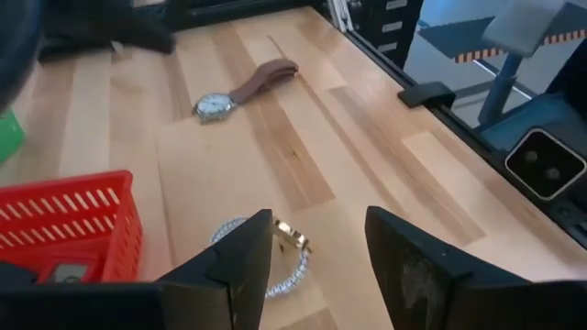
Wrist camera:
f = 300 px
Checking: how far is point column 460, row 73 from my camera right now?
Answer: about 72.4 inches
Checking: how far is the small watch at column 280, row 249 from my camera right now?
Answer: about 8.4 inches
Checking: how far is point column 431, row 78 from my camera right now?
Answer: about 70.7 inches
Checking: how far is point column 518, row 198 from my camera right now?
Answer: about 9.3 inches
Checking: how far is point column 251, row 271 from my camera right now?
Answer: about 2.9 inches
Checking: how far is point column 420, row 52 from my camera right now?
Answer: about 79.1 inches
